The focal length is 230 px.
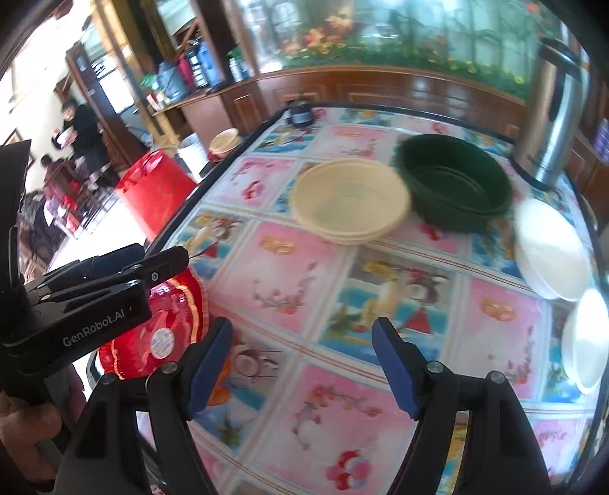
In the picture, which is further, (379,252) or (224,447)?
(379,252)

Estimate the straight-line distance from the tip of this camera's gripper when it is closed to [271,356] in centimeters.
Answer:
12.1

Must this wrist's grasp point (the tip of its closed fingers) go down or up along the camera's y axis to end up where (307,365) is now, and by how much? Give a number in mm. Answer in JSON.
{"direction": "down", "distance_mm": 69}

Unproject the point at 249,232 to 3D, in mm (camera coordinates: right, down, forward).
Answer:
(-75, -36, 325)

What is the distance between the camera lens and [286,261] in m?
0.286

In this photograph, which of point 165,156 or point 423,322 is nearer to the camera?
point 423,322

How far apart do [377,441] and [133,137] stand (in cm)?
403.3

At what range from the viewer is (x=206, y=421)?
7.60 inches

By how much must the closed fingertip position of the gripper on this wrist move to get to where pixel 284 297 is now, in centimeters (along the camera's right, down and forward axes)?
(-2.1, 0.8, 13.1)

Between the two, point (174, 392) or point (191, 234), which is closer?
point (174, 392)

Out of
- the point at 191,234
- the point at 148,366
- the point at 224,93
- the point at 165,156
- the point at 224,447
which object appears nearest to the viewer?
the point at 224,447

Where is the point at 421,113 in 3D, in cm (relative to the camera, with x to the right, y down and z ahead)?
(27.9, -33.9, 42.3)

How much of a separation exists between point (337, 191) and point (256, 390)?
271 millimetres

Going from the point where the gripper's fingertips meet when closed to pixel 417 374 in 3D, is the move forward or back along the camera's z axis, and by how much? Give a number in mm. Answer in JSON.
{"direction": "back", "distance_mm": 59}

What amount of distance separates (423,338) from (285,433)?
0.537ft

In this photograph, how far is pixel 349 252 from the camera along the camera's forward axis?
27.3cm

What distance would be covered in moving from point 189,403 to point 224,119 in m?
1.562

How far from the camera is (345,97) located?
1010 millimetres

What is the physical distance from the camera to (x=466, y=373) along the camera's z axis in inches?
6.65

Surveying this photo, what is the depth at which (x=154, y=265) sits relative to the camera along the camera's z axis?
106 millimetres

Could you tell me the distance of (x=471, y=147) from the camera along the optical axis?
0.260 m

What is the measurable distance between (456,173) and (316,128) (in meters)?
0.310

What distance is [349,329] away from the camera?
22.6cm

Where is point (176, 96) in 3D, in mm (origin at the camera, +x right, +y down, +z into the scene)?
(-898, -1151, 1205)

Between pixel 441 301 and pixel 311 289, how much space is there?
5.69 inches

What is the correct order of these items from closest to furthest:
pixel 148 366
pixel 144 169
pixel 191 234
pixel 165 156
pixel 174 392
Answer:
pixel 174 392 < pixel 148 366 < pixel 191 234 < pixel 165 156 < pixel 144 169

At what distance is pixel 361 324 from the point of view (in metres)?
0.225
